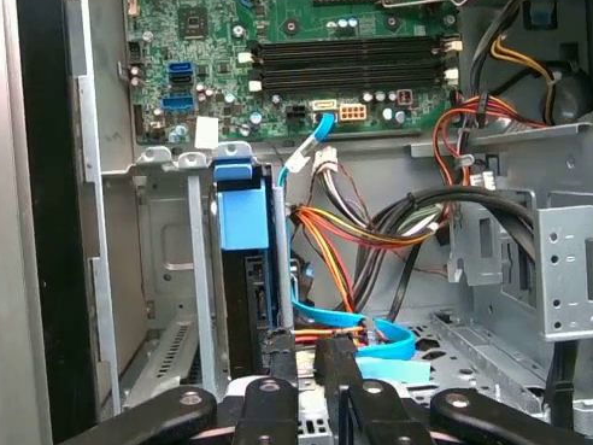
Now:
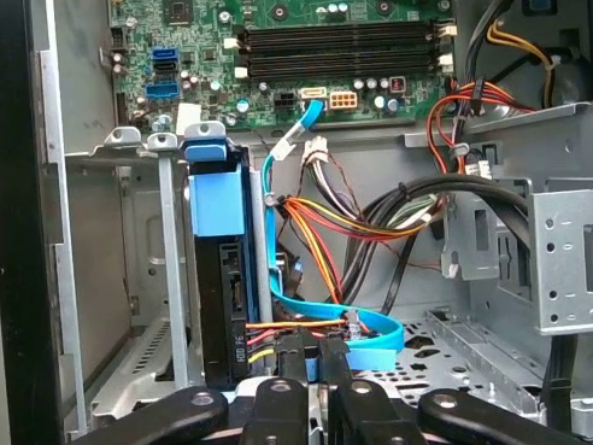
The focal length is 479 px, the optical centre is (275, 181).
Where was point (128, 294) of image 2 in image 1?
[145, 299]
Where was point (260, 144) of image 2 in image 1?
[274, 154]
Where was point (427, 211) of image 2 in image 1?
[433, 219]
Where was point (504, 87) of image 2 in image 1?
[506, 99]
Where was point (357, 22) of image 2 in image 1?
[366, 36]
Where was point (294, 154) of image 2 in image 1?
[307, 165]
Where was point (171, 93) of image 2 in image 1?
[187, 105]
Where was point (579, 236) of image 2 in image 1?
[581, 249]
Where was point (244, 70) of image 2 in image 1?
[257, 84]
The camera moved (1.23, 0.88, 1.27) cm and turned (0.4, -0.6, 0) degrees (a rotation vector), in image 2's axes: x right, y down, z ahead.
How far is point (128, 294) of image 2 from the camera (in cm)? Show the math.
In image 1: (145, 299)
Lens distortion: small
With the camera's turn undone = (145, 299) rotated by (-0.4, 0.6, 0) degrees = (150, 302)
Shift in x = 150 - 128 = 22 px
Pixels from centre = 150 - 275 = -125 px
Depth = (focal length * move right - pixels from centre * move ahead) / shift = (479 * 1.23 - (-125) * 1.27) / 22 = (589.17 - (-158.75)) / 22 = 747.92 / 22 = 34.0 cm
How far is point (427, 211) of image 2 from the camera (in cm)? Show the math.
In image 1: (433, 219)
Lens distortion: small
With the camera's turn undone = (433, 219) rotated by (-0.4, 0.6, 0) degrees = (439, 223)
Shift in x = 439 - 427 = 12 px
Pixels from centre = 439 - 275 = 164 px
Depth = (focal length * move right - pixels from centre * move ahead) / shift = (479 * 1.23 - 164 * 1.27) / 12 = (589.17 - 208.28) / 12 = 380.89 / 12 = 31.7 cm
